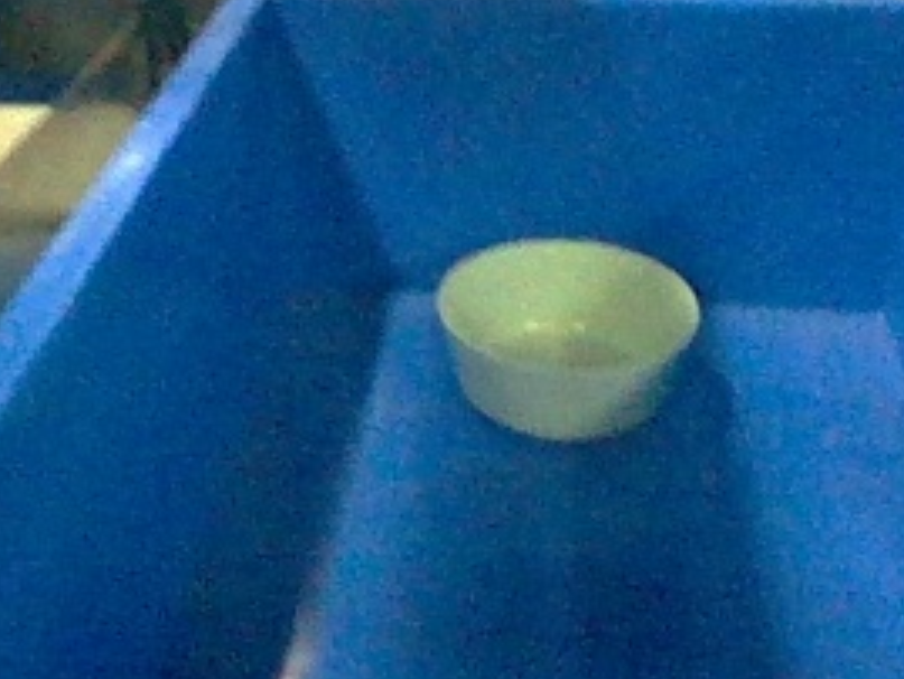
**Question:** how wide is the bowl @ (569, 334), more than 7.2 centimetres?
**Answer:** yes

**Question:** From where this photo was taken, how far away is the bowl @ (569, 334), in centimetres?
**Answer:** ~67.0 centimetres

